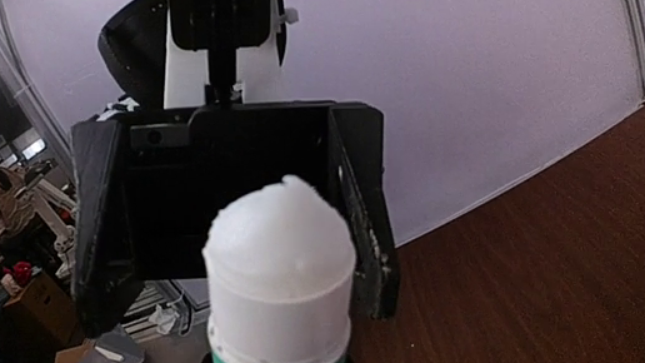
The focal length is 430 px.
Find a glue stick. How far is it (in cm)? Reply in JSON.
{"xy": [279, 252], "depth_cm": 5.2}
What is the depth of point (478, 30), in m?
0.587
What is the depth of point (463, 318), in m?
0.470
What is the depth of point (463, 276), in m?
0.529
